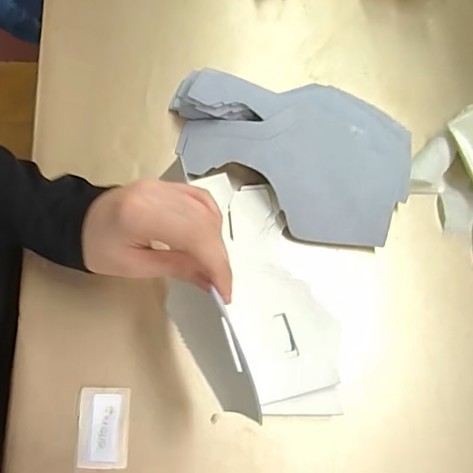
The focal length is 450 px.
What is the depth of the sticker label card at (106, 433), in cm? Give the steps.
Endpoints: (105, 387), (101, 469)
True span ~ 6.1 cm
Span in pixels = sqrt((105 - 101)**2 + (469 - 387)**2) = 82 px
Distance = focal length * true span / span in pixels = 450 * 6.1 / 82 = 33.5 cm
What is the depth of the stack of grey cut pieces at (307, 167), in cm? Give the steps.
Endpoints: (175, 92), (404, 202)
True span ~ 21.7 cm
Span in pixels = sqrt((404 - 175)**2 + (202 - 92)**2) = 254 px
Distance = focal length * true span / span in pixels = 450 * 21.7 / 254 = 38.4 cm
